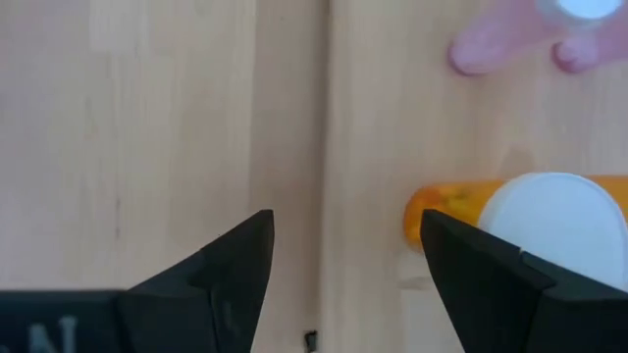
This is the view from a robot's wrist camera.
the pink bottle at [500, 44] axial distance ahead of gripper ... 1.7 inches
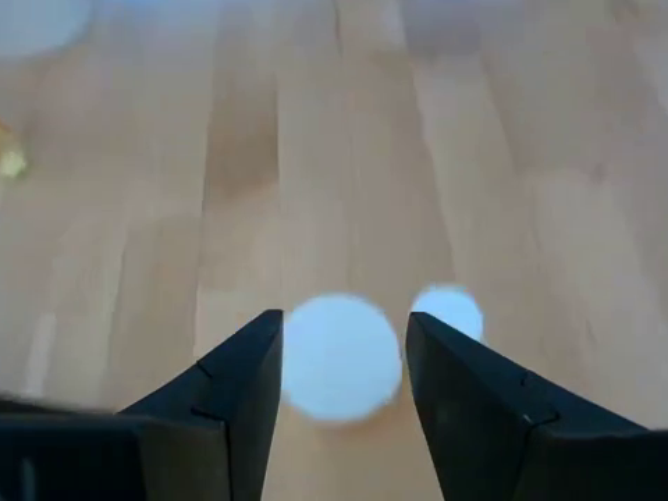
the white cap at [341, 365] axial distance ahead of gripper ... 1.4 inches
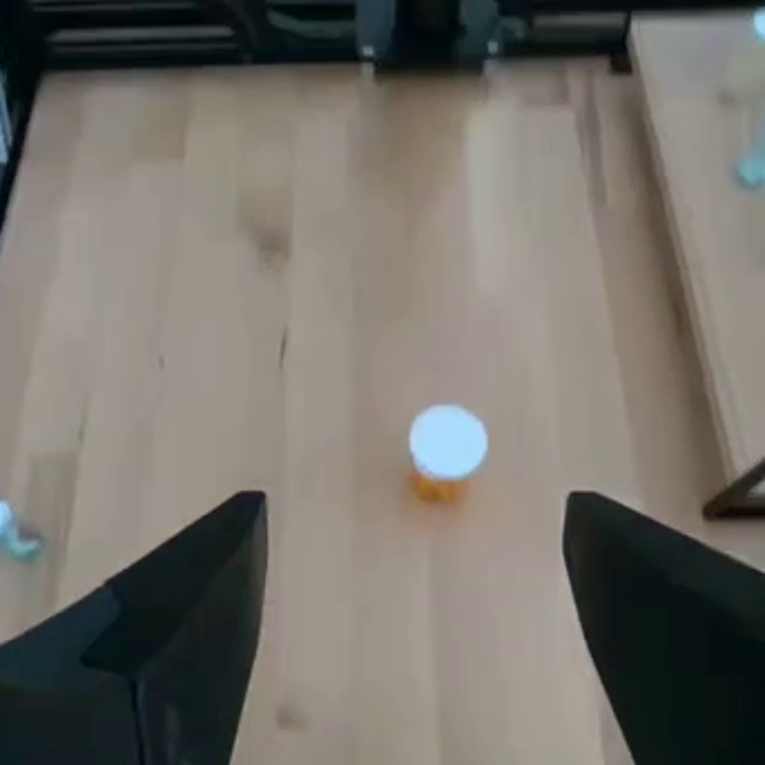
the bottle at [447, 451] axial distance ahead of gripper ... 11.1 inches
